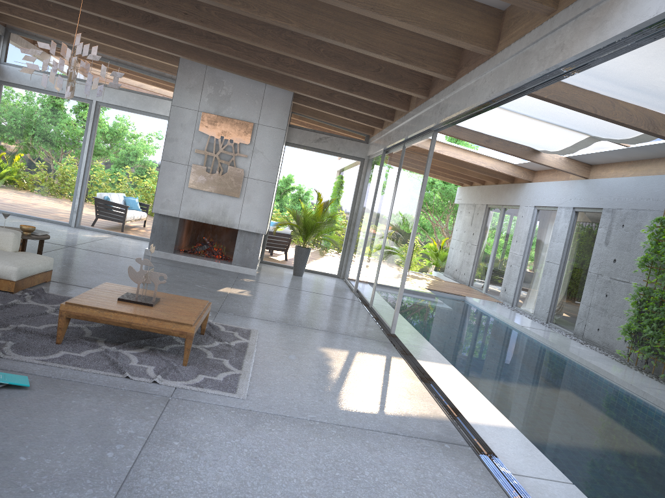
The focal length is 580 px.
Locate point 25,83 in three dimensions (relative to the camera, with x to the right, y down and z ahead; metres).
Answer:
(-6.28, -3.38, 11.78)

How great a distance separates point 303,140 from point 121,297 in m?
8.02

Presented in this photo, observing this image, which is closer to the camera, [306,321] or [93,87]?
[93,87]

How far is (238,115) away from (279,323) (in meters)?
4.73

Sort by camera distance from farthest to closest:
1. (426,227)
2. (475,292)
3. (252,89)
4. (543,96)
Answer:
1. (426,227)
2. (475,292)
3. (252,89)
4. (543,96)

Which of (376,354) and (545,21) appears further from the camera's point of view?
(376,354)

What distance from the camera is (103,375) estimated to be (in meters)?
4.08

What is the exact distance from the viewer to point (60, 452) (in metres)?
2.91

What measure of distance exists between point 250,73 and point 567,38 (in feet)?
21.7

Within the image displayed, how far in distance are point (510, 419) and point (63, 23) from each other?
9836 mm

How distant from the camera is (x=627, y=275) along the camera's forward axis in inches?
380

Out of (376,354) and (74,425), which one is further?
(376,354)

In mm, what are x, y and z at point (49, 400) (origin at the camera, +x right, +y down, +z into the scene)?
(-1717, 919, 3489)

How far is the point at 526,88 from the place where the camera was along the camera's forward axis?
15.1 ft

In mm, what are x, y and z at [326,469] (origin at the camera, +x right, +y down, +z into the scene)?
(-32, 1275, 3330)

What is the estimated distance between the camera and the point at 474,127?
10365 mm

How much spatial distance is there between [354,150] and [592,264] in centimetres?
530

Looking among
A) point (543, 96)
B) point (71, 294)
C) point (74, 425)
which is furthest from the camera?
point (543, 96)

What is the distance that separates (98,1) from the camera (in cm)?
813

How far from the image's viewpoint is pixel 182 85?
33.0 feet

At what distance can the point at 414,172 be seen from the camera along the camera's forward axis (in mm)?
8214

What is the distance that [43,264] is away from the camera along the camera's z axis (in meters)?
6.35

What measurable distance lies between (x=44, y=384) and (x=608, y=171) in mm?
10483
